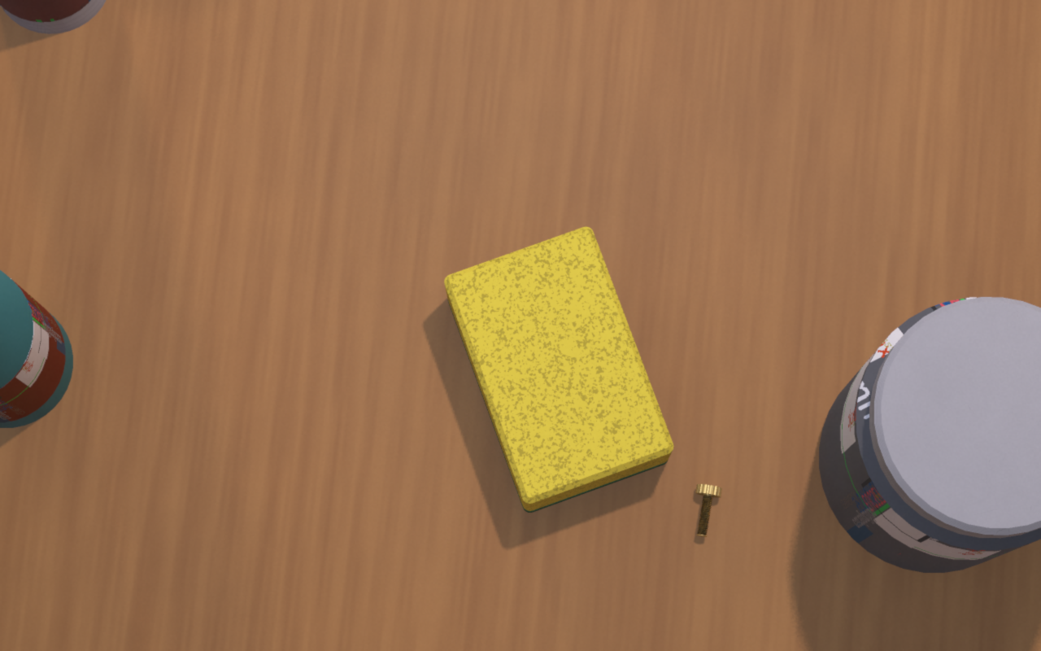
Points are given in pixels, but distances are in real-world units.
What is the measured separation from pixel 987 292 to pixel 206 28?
0.320 meters

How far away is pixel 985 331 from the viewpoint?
739 millimetres

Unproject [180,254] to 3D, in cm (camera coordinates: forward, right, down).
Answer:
(87.6, -13.0, -2.7)

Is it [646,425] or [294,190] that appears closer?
[646,425]

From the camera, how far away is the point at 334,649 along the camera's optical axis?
848 mm

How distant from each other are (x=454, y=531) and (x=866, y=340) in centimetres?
17.3

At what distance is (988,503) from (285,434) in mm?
274

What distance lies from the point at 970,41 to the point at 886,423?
0.218 meters

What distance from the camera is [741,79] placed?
2.910 feet

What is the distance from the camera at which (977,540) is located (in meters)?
0.744

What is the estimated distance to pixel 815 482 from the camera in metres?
0.858

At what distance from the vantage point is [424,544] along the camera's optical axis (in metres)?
0.855

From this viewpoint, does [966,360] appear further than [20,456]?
No

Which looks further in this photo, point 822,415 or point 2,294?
point 822,415

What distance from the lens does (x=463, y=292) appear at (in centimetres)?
83.5

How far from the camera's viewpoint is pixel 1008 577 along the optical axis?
85.1 cm

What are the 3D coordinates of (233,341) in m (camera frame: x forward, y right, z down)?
(0.870, -0.109, 0.006)

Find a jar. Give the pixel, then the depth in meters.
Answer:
(942, 439), 0.733 meters
